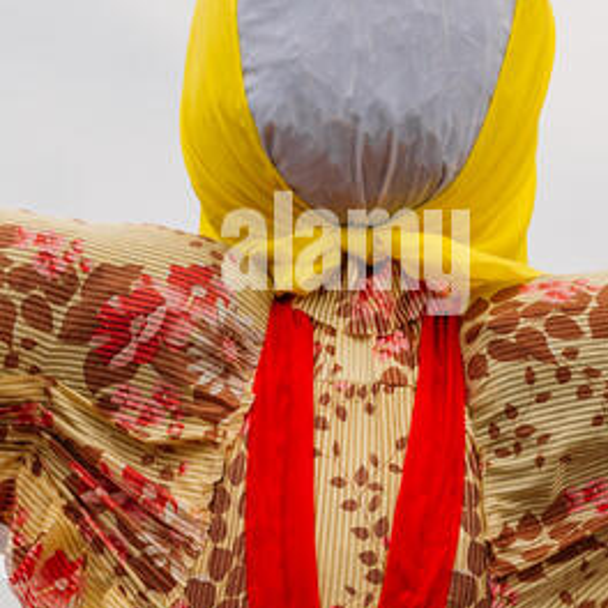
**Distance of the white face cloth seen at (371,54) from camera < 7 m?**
Yes.

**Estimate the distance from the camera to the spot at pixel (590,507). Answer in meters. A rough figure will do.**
2.8 m.

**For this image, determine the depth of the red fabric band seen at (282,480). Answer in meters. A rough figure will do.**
2.8 m.

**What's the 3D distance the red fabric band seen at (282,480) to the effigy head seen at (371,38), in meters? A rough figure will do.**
0.4 m.

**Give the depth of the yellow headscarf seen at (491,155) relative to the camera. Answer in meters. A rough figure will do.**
2.9 m.

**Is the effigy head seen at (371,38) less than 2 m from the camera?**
No.

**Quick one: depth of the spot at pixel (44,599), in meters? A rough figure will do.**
2.8 m.

